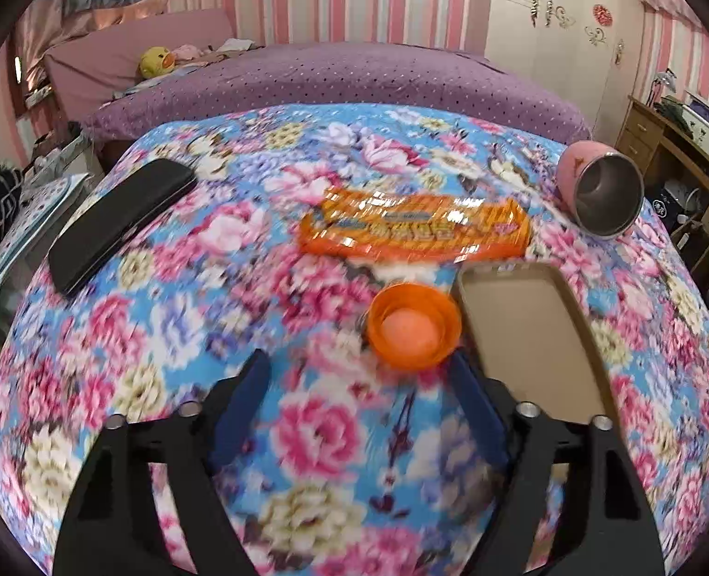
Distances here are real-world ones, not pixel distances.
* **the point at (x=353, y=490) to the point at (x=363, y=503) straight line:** 7 mm
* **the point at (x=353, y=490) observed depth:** 87 mm
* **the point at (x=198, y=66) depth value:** 1126 mm
